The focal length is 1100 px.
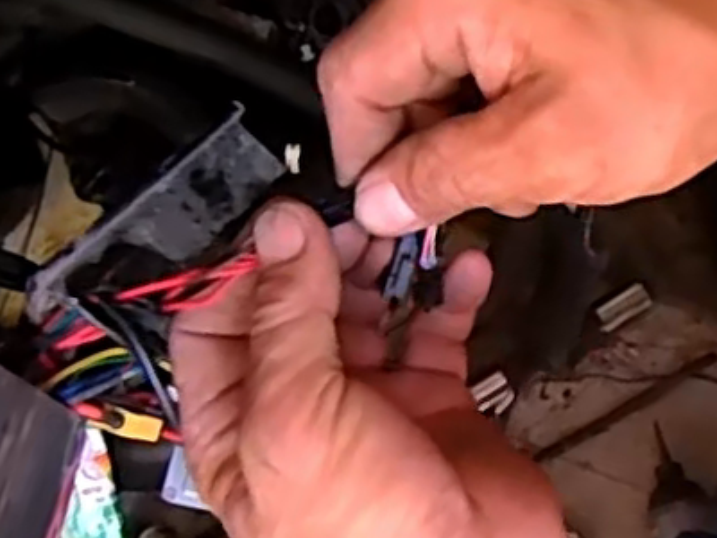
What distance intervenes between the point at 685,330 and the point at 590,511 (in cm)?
14.1

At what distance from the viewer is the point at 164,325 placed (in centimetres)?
32.7

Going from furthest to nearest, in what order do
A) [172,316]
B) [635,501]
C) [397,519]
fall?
[635,501] → [172,316] → [397,519]

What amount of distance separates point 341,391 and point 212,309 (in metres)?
0.063

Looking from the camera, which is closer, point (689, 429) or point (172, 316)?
point (172, 316)

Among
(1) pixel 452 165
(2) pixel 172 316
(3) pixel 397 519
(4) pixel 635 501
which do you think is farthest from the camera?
(4) pixel 635 501

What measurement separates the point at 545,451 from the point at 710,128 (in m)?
0.497

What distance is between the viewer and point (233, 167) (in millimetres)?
321

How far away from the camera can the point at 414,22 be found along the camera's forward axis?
11.36 inches

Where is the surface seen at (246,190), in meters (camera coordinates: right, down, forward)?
(-0.032, -0.022, 0.320)

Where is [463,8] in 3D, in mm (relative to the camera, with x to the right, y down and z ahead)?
(27, -66, 281)

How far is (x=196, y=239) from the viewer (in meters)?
0.310

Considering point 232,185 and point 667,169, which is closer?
point 667,169

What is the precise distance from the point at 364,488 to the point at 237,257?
0.085m

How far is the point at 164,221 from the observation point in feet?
1.011

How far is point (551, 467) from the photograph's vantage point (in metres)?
0.747

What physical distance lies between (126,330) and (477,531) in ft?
0.387

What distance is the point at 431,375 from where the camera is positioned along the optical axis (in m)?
0.354

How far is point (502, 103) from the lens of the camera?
0.290 metres

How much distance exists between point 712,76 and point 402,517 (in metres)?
0.135

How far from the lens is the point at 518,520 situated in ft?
0.946

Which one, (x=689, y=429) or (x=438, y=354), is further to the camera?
(x=689, y=429)

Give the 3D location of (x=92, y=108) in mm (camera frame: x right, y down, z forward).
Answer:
(-178, -108, 768)
